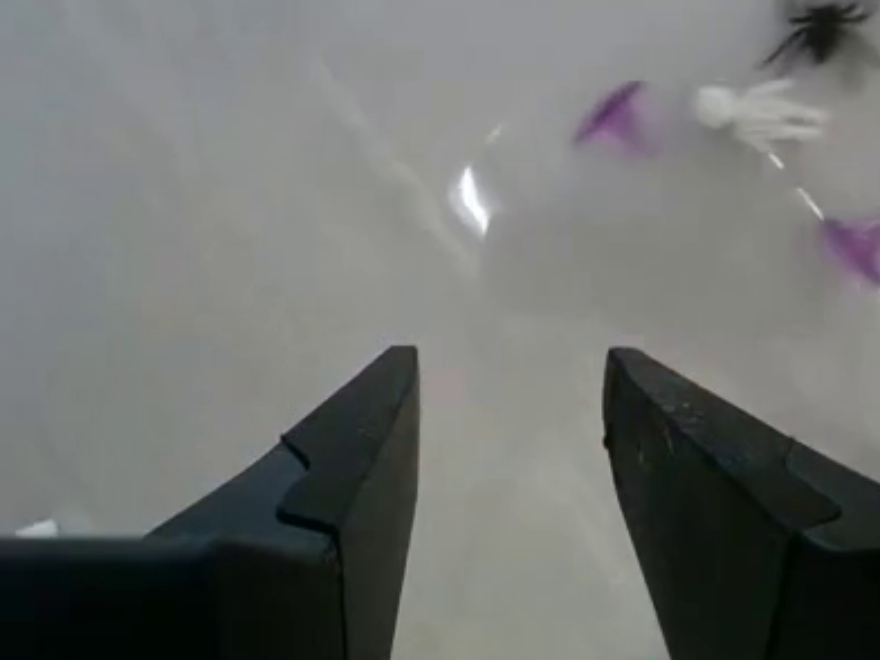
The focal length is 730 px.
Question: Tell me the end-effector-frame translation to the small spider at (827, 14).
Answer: right by 9.0 centimetres, up by 5.1 centimetres and forward by 11.5 centimetres

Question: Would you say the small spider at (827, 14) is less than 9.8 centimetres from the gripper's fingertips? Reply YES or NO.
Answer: NO

